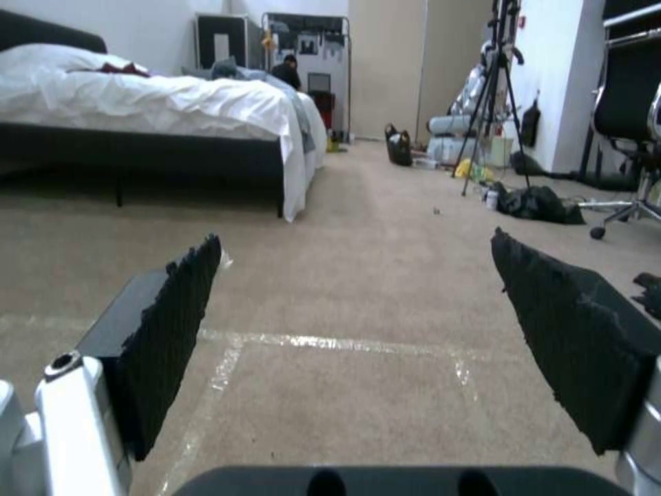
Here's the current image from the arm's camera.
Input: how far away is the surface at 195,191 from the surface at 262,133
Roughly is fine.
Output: Roughly 74 cm
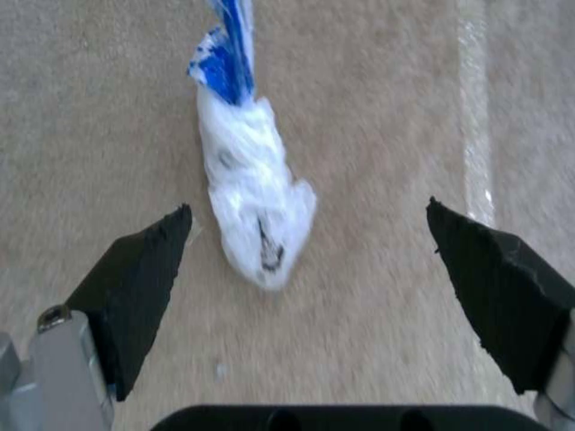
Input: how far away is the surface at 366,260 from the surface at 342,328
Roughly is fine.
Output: Roughly 5 cm
